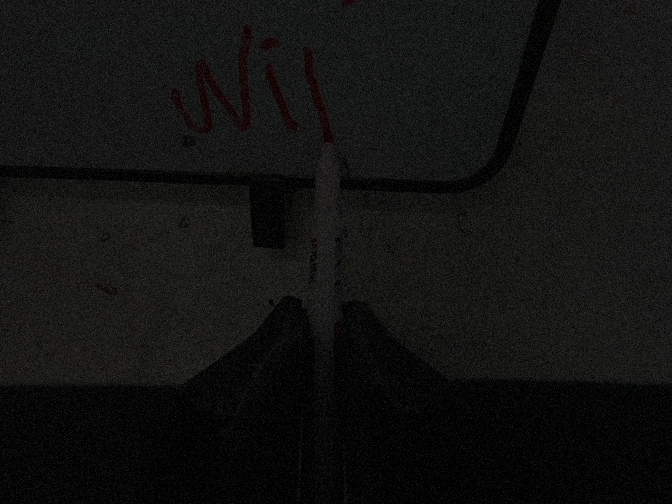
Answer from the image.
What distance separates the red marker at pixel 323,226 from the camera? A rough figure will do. 0.14 meters
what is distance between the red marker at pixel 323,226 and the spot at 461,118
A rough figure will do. 0.06 meters
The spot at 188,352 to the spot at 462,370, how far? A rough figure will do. 0.12 meters
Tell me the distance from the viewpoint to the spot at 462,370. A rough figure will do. 0.19 meters
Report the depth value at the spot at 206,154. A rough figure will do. 0.17 meters
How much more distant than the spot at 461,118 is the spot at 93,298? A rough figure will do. 0.05 meters
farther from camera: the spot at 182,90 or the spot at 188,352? the spot at 188,352
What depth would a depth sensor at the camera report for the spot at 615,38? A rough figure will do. 0.20 meters
